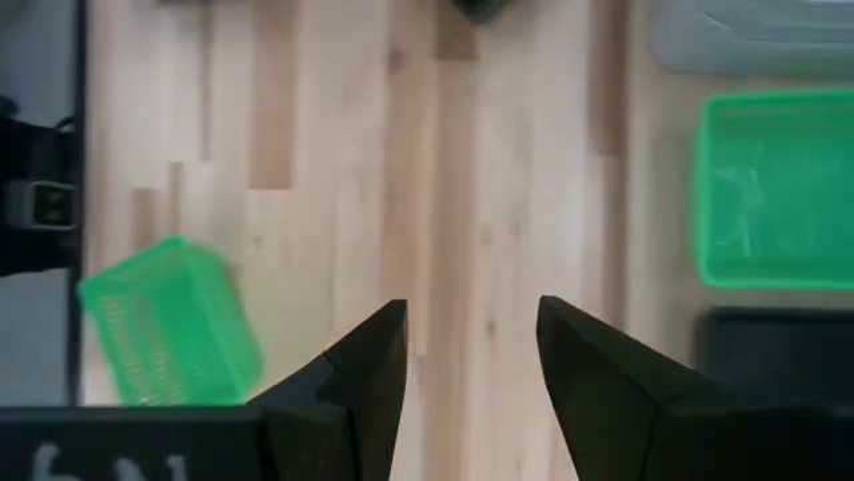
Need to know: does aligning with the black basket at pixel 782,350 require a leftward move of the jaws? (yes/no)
No.

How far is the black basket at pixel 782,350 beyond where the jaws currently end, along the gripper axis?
About 0.153 m along the axis.

